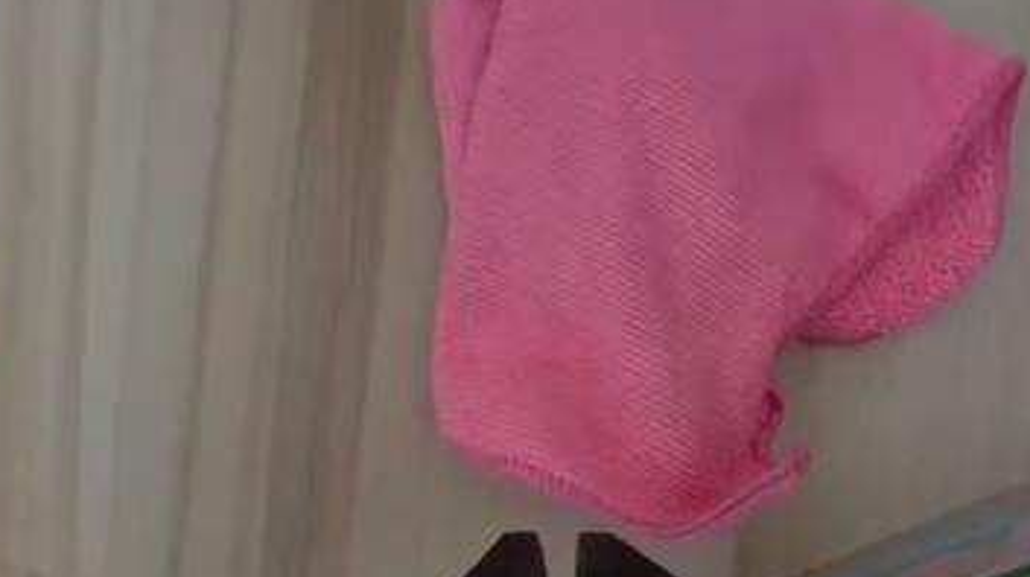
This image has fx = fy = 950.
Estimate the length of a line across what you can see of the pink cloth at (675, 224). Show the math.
Physical size ≈ 14.5 cm
Endpoints: (442, 128), (912, 322)
Size in pixels = √((912 − 442)² + (322 − 128)²) = 508 px
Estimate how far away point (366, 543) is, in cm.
27.6
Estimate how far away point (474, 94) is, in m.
0.253
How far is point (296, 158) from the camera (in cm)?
27.6
